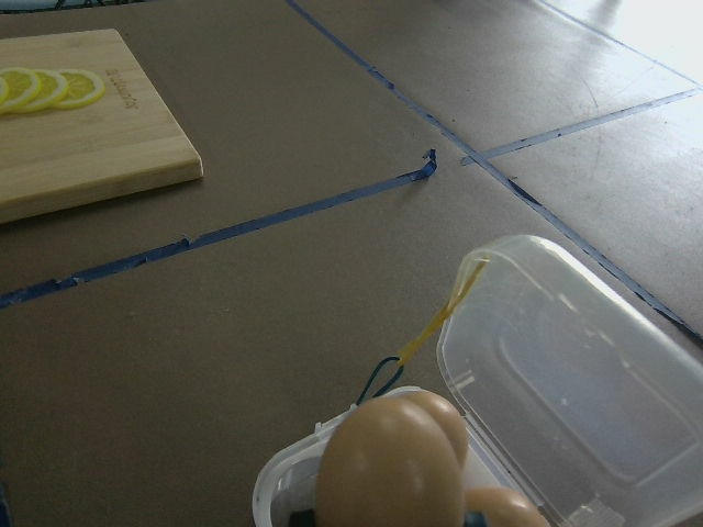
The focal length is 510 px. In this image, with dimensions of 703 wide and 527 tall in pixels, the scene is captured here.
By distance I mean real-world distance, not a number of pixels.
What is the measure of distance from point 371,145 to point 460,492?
353 millimetres

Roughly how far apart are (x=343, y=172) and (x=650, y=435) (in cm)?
29.3

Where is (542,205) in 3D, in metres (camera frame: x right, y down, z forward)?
(0.159, -0.051, 0.428)

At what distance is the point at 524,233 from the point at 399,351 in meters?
0.162

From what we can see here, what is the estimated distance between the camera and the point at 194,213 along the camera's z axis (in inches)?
14.32

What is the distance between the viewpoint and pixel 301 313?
31.4cm

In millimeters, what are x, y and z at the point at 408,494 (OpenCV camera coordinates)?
(15, 61, 138)

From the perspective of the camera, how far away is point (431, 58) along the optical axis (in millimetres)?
604

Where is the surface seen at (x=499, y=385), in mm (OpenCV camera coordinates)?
(73, 59, 253)

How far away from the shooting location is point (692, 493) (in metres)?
0.186

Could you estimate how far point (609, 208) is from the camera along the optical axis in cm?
43.8

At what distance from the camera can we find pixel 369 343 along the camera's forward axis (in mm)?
306

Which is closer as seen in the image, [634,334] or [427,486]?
[427,486]

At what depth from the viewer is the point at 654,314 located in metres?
0.355

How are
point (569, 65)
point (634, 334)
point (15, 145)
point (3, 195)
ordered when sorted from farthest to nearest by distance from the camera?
point (569, 65), point (15, 145), point (3, 195), point (634, 334)

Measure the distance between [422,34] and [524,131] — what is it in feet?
0.751

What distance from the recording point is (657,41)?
761mm

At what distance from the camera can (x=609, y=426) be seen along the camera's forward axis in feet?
0.691

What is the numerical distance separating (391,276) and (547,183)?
19.6 centimetres

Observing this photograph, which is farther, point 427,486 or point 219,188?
point 219,188

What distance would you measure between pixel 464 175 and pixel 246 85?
23.2cm

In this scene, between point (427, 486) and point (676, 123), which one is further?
point (676, 123)

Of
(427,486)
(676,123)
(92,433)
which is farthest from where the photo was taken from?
(676,123)
